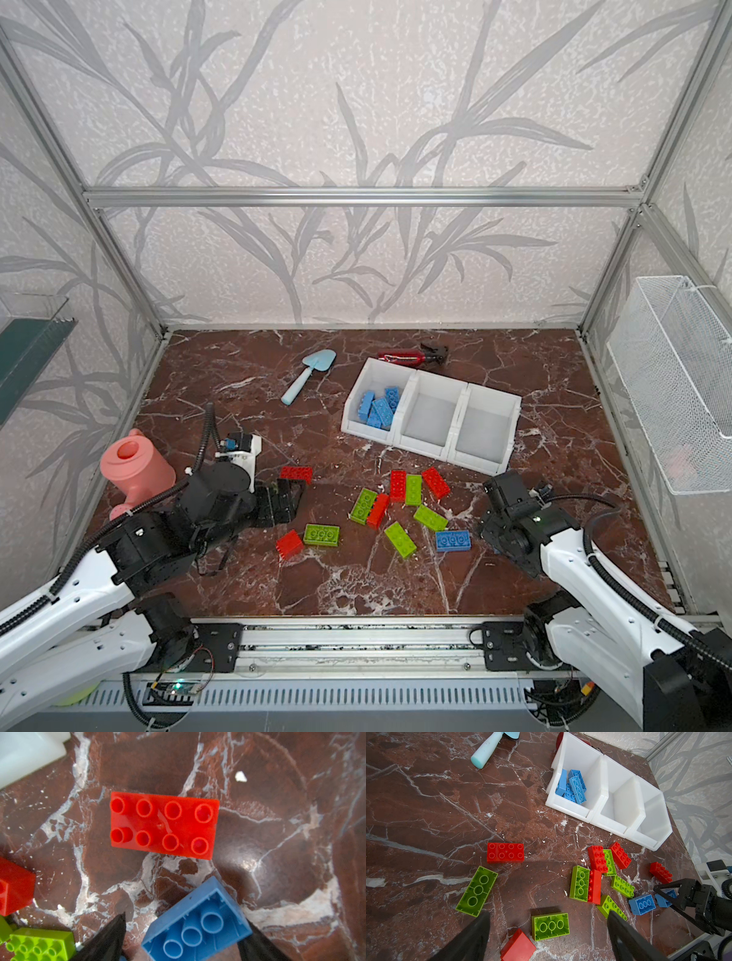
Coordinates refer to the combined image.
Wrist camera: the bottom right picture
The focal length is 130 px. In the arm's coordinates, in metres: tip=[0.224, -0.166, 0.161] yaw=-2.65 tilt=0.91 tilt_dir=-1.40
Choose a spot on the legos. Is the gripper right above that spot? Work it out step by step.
Legos: at (505, 851)
Going straight down, the gripper lands at: (513, 909)
Offset right in the picture ≈ -0.026 m
Offset up in the picture ≈ 0.090 m
Picture right, in the arm's axes = (cos(yaw), sin(yaw)) = (cos(-2.65), sin(-2.65)) = (-0.882, -0.472)
Picture up, in the arm's axes = (-sin(yaw), cos(yaw)) = (0.472, -0.882)
Move = offset right × picture right + offset up × picture up = -0.026 × (-0.882, -0.472) + 0.090 × (0.472, -0.882) = (0.065, -0.067) m
Target = tip + move = (0.224, -0.166) + (0.065, -0.067) = (0.289, -0.233) m
Length of the move = √(0.065² + (-0.067)²) = 0.093 m
Lined up (within 0.02 m)? 0.093 ≥ 0.02, so no
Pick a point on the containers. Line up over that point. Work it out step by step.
Containers: at (568, 810)
Going straight down, the gripper lands at: (513, 909)
Offset right in the picture ≈ 0.099 m
Offset up in the picture ≈ 0.196 m
Picture right, in the arm's axes = (cos(yaw), sin(yaw)) = (cos(-2.65), sin(-2.65)) = (-0.882, -0.472)
Picture up, in the arm's axes = (-sin(yaw), cos(yaw)) = (0.472, -0.882)
Move = offset right × picture right + offset up × picture up = 0.099 × (-0.882, -0.472) + 0.196 × (0.472, -0.882) = (0.005, -0.220) m
Target = tip + move = (0.224, -0.166) + (0.005, -0.220) = (0.229, -0.386) m
Length of the move = √(0.005² + (-0.220)²) = 0.220 m
Lined up to begin with (within 0.02 m)? 0.220 ≥ 0.02, so no
